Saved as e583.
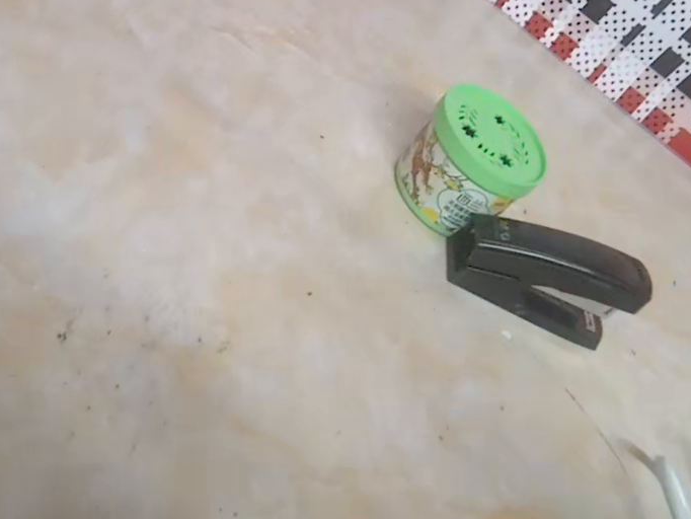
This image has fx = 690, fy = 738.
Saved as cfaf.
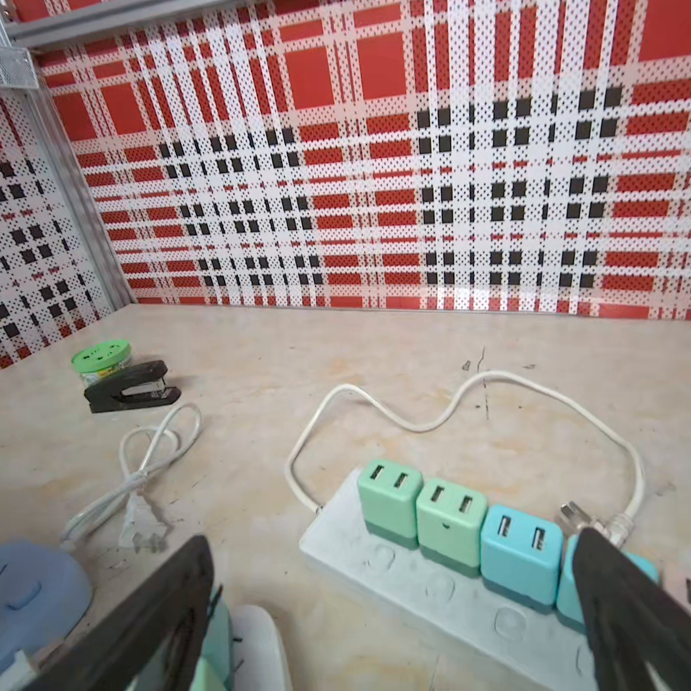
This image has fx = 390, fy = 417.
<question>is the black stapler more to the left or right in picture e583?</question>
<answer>right</answer>
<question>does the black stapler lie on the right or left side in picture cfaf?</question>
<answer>left</answer>
